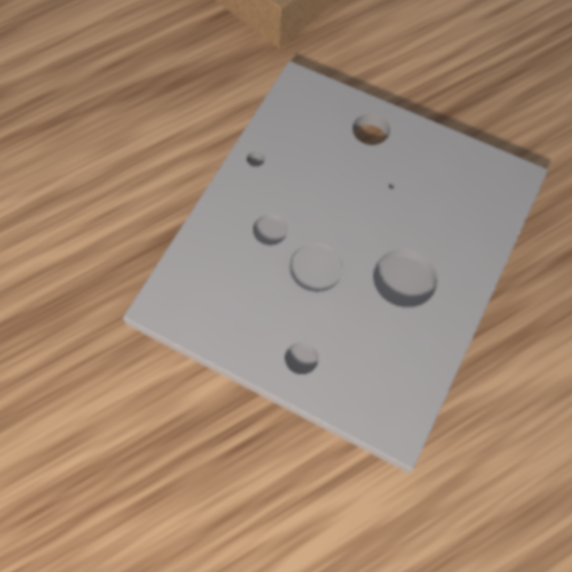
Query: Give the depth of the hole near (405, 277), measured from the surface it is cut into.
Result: Approximately 12 millimeters
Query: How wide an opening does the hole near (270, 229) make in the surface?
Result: Approximately 22 millimeters
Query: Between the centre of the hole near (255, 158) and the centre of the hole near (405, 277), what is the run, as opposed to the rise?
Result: Approximately 125 millimeters
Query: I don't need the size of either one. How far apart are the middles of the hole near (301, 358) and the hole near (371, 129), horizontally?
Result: Approximately 168 millimeters
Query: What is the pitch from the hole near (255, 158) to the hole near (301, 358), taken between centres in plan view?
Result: Approximately 140 millimeters
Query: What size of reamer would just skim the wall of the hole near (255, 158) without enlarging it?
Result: Approximately 12 millimeters
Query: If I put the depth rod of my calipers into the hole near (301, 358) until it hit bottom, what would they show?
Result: Approximately 9 millimeters
